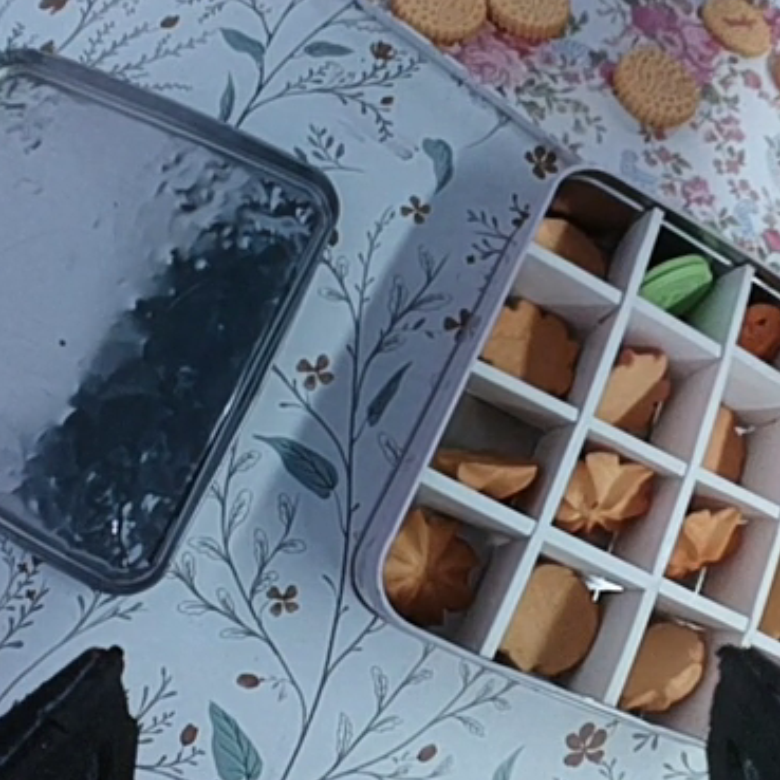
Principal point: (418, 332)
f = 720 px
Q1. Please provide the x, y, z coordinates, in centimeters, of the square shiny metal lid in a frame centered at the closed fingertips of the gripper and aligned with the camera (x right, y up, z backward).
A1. (-14.4, 5.7, -16.3)

